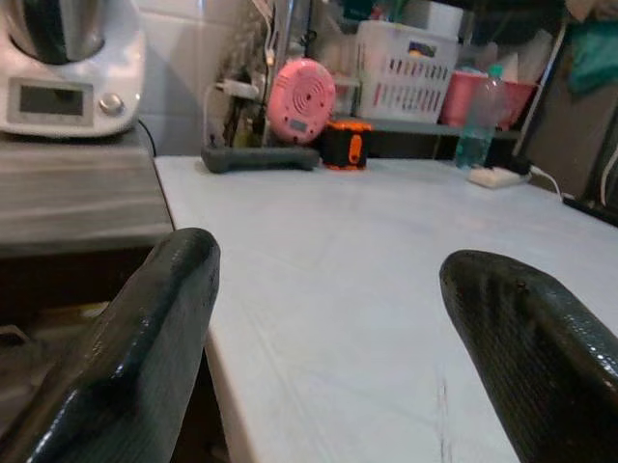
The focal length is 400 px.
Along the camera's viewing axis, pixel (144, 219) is 414 mm out.
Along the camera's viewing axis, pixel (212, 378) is 242 mm out.
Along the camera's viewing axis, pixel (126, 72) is 719 mm out.
